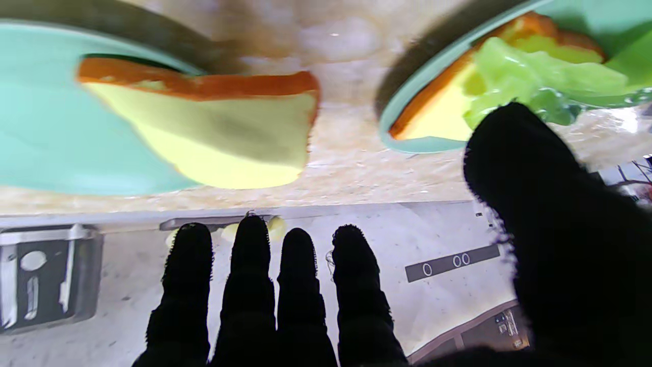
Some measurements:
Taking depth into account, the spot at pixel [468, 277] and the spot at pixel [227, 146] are 0.782m apart.
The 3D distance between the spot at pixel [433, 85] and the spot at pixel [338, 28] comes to 0.071m.
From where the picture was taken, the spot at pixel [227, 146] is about 0.157m away.
